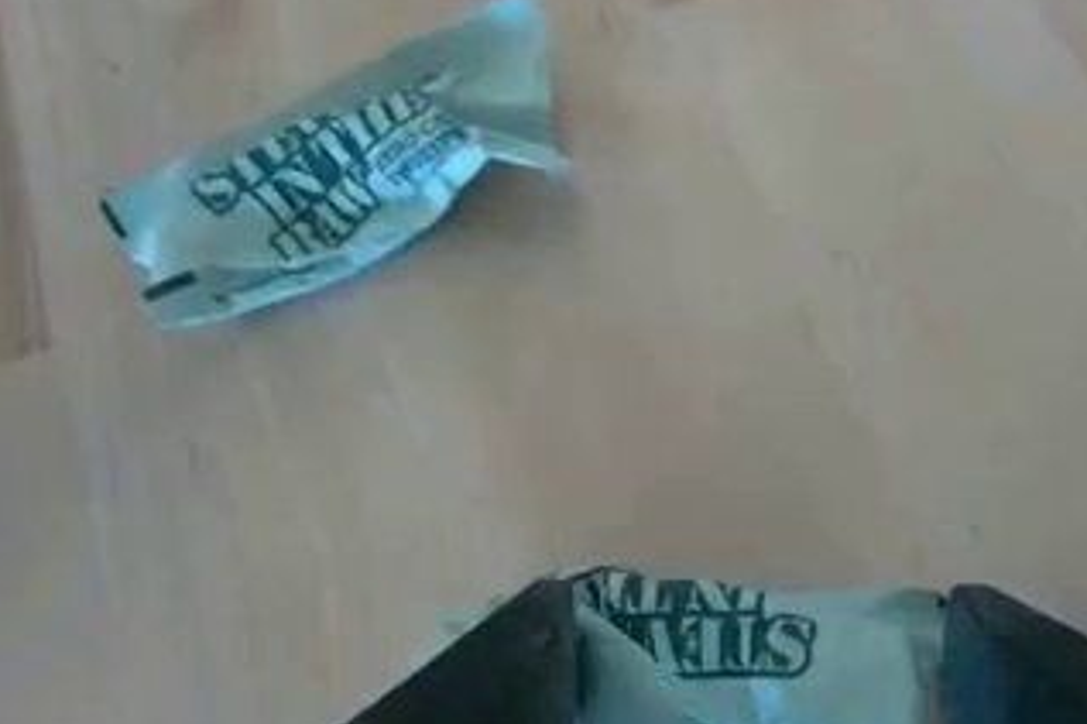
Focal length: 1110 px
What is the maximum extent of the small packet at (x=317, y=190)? Somewhere around 5.5 cm.
